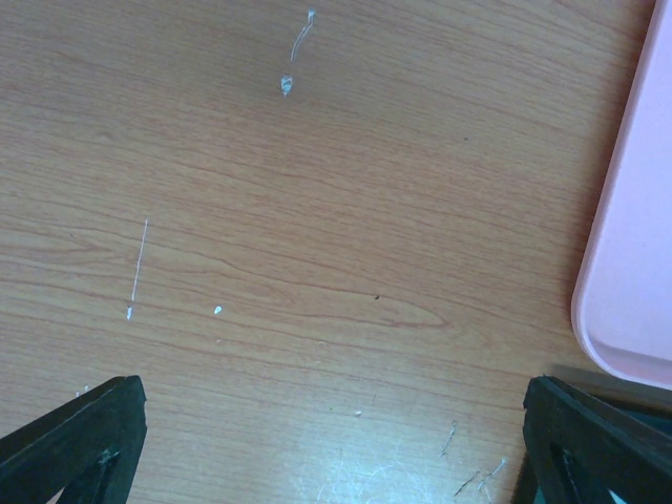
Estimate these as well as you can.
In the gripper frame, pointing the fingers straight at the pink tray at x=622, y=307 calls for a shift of 14.2 centimetres to the right and 3.7 centimetres down.
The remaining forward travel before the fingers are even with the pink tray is 10.0 centimetres.
